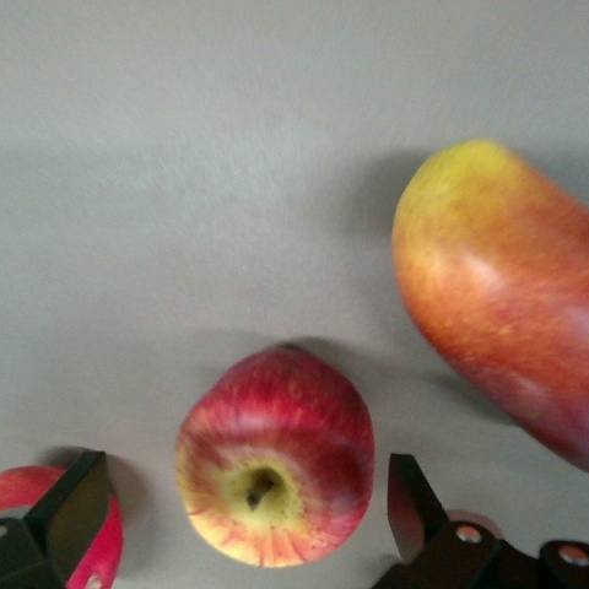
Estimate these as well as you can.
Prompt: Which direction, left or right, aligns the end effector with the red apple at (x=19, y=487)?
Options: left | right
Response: left

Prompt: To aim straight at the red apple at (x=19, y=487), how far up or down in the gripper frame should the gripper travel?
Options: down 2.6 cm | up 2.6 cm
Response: down 2.6 cm

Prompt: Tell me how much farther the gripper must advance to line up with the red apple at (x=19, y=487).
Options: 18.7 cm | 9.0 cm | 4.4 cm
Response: 4.4 cm

